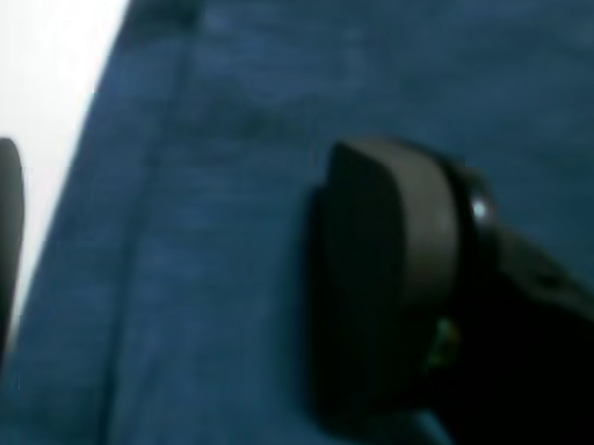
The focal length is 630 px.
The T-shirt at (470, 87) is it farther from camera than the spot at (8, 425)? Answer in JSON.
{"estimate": true}
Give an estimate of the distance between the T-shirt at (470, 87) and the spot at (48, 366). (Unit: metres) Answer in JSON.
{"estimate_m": 0.112}
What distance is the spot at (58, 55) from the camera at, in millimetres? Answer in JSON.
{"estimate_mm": 125}
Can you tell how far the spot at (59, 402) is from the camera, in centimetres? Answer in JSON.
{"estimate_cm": 9.7}
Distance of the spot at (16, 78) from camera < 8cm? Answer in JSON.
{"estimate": false}
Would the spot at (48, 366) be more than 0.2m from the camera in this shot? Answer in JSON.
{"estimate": false}
